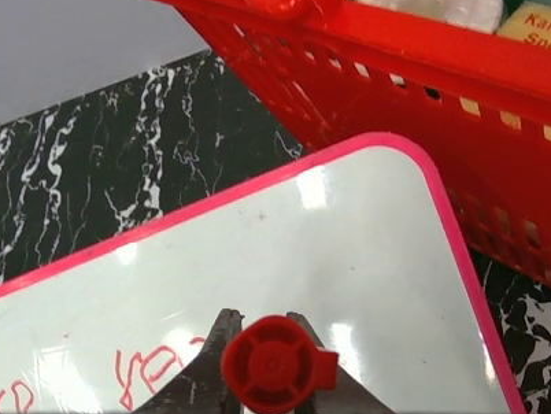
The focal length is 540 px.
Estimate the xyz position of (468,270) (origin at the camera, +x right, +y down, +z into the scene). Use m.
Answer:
(0.077, 0.026, 0.212)

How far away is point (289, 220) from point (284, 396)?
14.5cm

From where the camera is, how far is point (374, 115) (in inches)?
9.99

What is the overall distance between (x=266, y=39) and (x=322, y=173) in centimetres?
7.4

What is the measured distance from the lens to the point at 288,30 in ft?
0.655

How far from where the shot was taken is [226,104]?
0.546m

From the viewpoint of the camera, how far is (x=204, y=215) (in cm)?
23.6

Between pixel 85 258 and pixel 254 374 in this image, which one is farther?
pixel 85 258

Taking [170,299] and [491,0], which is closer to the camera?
[170,299]

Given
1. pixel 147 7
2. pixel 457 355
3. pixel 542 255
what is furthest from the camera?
pixel 147 7

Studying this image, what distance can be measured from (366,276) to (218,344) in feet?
0.396

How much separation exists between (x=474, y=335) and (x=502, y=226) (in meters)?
0.089

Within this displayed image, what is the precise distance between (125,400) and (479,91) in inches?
8.07

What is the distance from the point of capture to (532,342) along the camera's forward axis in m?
0.321

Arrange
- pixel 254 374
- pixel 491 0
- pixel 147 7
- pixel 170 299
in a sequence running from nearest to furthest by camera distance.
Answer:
pixel 254 374 → pixel 170 299 → pixel 491 0 → pixel 147 7

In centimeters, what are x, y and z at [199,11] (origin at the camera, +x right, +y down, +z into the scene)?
(-3.3, -8.4, 24.1)

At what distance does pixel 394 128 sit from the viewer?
0.253 m

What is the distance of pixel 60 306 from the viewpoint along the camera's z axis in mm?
257

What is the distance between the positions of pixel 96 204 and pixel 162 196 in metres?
0.084

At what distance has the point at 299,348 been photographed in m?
0.086

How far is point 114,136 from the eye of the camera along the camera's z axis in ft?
1.963

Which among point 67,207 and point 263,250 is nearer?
point 263,250

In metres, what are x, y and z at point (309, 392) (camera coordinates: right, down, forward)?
(0.005, 0.030, 0.085)
